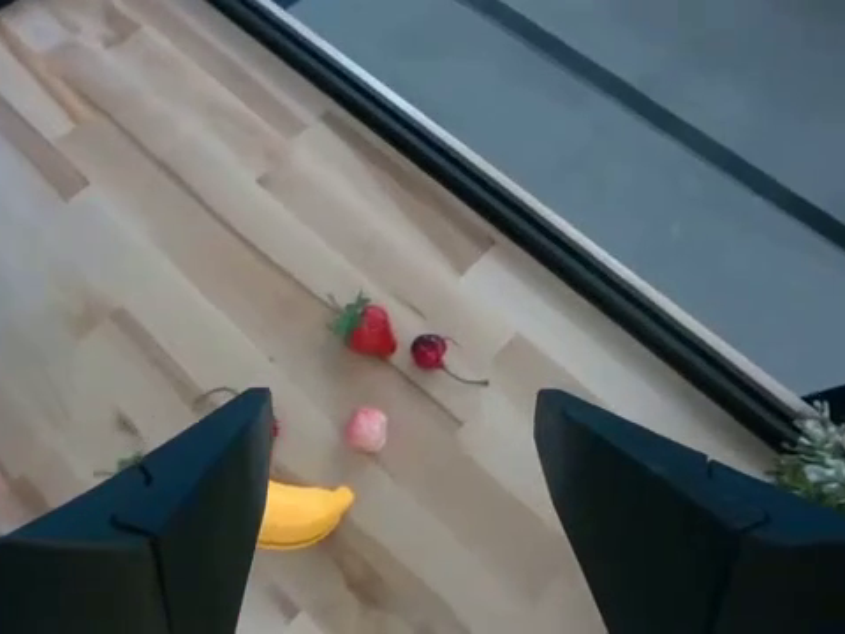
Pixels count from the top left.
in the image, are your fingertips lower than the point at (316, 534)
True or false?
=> False.
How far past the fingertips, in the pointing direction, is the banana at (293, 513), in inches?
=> Around 6.3 in forward.
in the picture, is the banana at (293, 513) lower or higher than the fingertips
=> The banana at (293, 513) is lower in the picture.
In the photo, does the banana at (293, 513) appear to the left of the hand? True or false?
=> true
